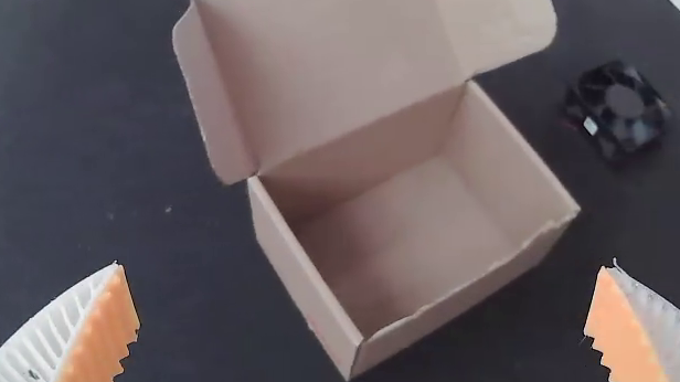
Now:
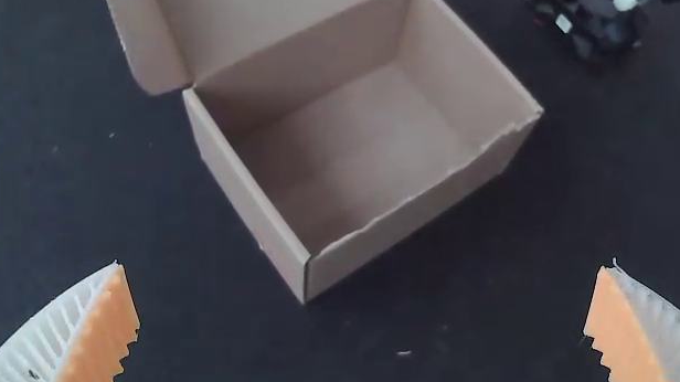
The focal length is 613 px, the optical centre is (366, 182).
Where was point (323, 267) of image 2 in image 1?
[373, 349]
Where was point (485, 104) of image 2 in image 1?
[527, 202]
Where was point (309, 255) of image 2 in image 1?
[362, 338]
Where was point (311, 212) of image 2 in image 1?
[360, 297]
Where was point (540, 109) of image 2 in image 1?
[577, 208]
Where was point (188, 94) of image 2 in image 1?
[252, 181]
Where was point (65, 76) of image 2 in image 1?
[123, 146]
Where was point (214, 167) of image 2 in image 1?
[271, 249]
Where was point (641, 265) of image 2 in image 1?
hidden
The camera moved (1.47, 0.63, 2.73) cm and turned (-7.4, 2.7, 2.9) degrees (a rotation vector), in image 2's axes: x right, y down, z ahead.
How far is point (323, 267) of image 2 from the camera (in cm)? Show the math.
Same point in image 1: (373, 349)
Lens distortion: small
Without the rotation = (373, 349) rotated by (7.4, -2.7, -2.9) degrees = (351, 267)
Shift in x = 351 - 323 = 28 px
Pixels from centre = 351 - 366 = -15 px
Depth = (focal length * move right - pixels from centre * move ahead) / shift = (613 * 1.47 - (-15) * 2.73) / 28 = (901.11 - (-40.95)) / 28 = 942.06 / 28 = 33.6 cm
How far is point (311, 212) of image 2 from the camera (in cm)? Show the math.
Same point in image 1: (360, 297)
Lens distortion: small
Without the rotation = (360, 297) rotated by (7.4, -2.7, -2.9) degrees = (335, 218)
Shift in x = 335 - 311 = 24 px
Pixels from centre = 335 - 366 = -31 px
Depth = (focal length * move right - pixels from centre * move ahead) / shift = (613 * 1.47 - (-31) * 2.73) / 24 = (901.11 - (-84.63)) / 24 = 985.74 / 24 = 41.1 cm
